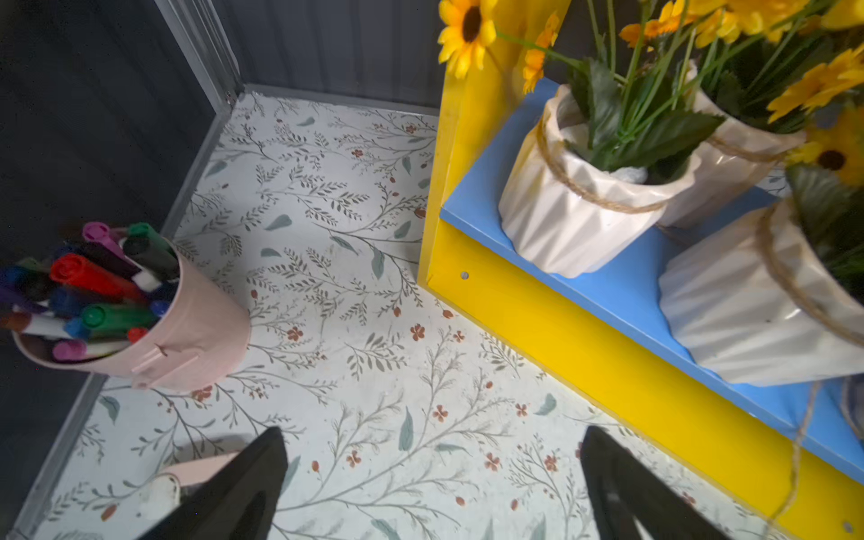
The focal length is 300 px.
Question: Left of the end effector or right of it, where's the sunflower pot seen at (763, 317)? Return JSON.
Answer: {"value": "right"}

